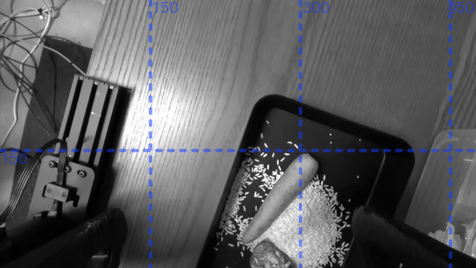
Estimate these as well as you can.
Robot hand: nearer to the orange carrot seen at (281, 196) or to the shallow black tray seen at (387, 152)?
the orange carrot
